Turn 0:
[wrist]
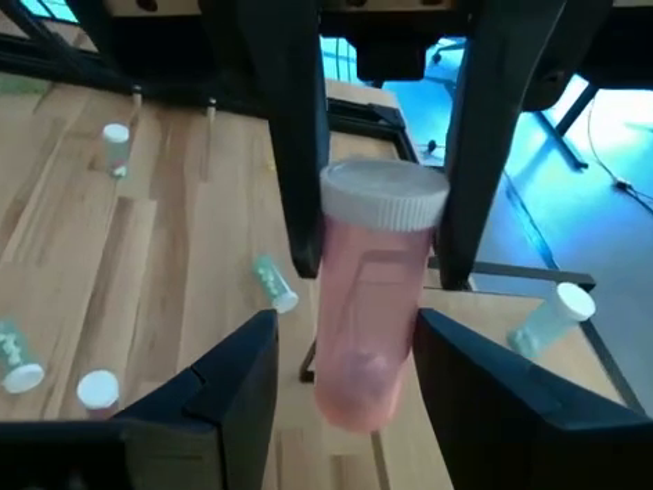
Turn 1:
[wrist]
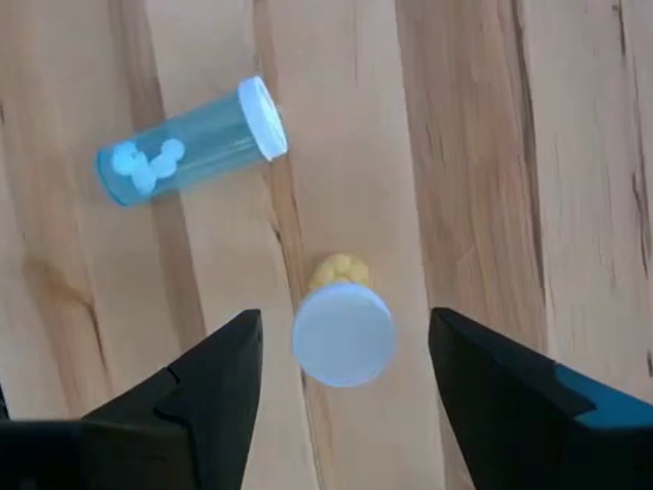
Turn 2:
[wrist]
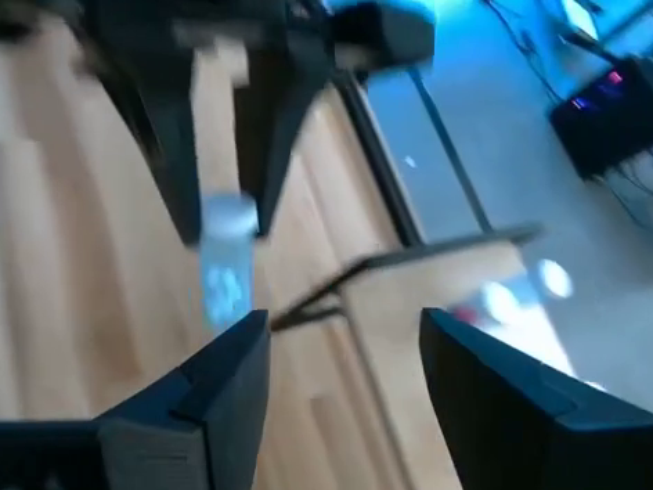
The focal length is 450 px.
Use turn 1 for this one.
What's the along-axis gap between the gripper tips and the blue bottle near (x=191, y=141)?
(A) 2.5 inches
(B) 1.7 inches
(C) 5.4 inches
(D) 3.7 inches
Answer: (A) 2.5 inches
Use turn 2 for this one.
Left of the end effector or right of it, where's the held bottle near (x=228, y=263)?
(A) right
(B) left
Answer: (B) left
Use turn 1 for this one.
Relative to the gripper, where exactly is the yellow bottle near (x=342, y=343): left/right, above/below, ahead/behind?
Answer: Left 0.1 inches, down 0.2 inches and forward 0.0 inches.
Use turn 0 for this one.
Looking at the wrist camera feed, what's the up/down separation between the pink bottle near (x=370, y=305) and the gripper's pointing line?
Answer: Up 0.4 inches.
